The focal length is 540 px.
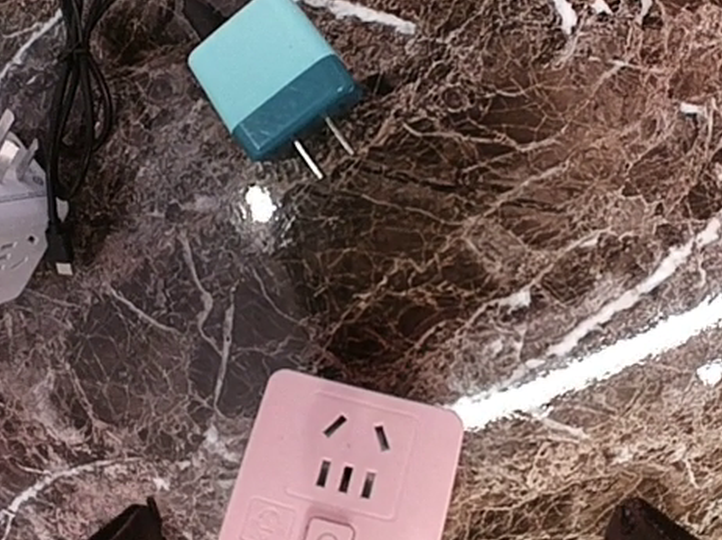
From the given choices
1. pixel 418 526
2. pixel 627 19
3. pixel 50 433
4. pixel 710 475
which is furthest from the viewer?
pixel 50 433

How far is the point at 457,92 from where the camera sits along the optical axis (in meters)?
0.17

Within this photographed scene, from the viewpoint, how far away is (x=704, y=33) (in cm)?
15.3

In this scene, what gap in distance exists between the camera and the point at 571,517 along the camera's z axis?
0.20 meters

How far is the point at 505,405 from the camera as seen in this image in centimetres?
19.3

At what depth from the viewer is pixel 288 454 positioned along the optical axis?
0.14 m

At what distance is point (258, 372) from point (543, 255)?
0.381 ft

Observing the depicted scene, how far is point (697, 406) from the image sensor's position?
0.18m

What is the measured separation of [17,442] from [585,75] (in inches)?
12.52

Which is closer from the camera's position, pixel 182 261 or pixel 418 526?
pixel 418 526

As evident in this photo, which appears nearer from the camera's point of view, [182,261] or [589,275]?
[589,275]

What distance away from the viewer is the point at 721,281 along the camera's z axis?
17.1 centimetres

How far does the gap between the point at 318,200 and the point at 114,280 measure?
0.10 meters

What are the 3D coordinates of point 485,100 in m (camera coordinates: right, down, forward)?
(0.042, -0.057, 0.173)

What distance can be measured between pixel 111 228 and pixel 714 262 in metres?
0.24

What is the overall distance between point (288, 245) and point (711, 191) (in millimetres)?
158

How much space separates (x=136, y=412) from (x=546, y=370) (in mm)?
174

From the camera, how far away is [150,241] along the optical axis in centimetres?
20.2

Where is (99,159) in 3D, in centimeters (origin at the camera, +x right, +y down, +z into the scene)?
(-10.8, -4.4, 19.9)

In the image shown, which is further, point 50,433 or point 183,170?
point 50,433

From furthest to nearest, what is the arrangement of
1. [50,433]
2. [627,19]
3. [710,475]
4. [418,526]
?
[50,433], [710,475], [627,19], [418,526]

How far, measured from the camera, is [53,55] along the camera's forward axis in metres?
0.19

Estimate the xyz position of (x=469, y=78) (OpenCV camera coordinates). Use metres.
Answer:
(0.037, -0.065, 0.172)
